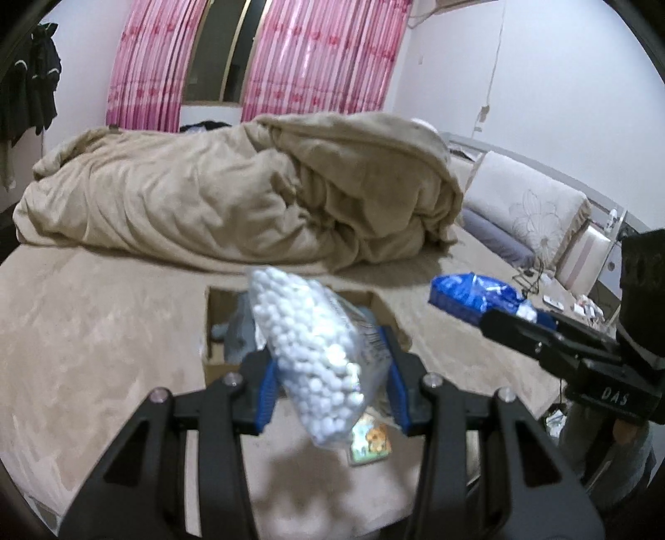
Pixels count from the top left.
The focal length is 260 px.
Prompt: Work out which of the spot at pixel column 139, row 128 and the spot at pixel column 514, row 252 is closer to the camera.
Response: The spot at pixel column 514, row 252.

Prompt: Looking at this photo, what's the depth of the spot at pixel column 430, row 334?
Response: About 43.8 centimeters.

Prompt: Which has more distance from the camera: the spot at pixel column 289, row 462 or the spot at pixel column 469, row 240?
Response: The spot at pixel column 469, row 240.

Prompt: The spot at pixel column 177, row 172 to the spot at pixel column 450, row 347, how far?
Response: About 62.4 centimeters.

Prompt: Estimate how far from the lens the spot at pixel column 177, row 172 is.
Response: About 41.8 centimeters.

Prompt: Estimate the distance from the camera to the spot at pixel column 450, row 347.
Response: About 41.4 centimeters.

